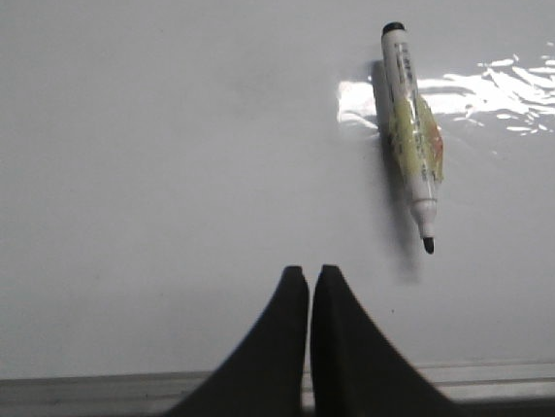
which way to nudge the arm for the marker located at (411, 130), left or right
Reply in plain English.
The marker located at (411, 130)? right.

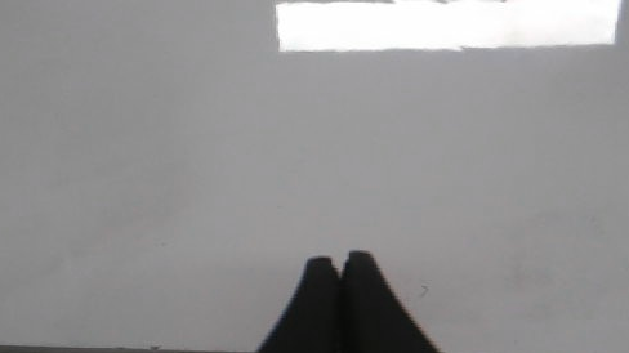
which way to nudge the arm for the bare whiteboard located at (121, 132), left or right
Reply in plain English.
The bare whiteboard located at (121, 132)? left.

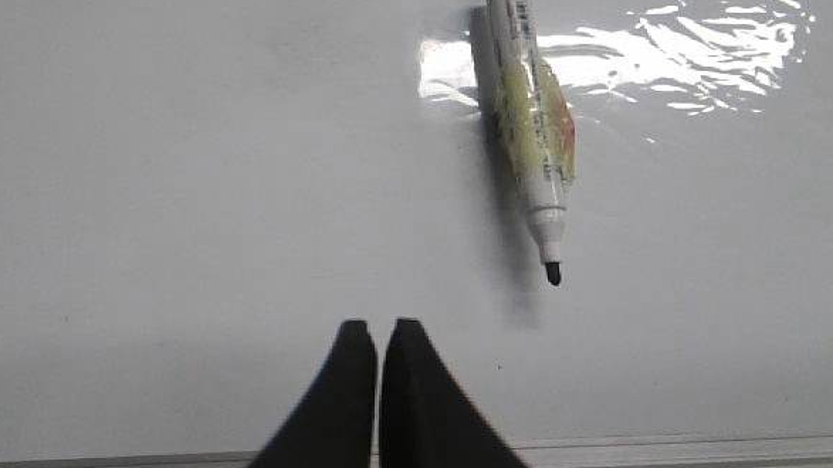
which way to nudge the arm for the uncapped white marker located at (528, 108), left or right
Reply in plain English.
The uncapped white marker located at (528, 108)? right.

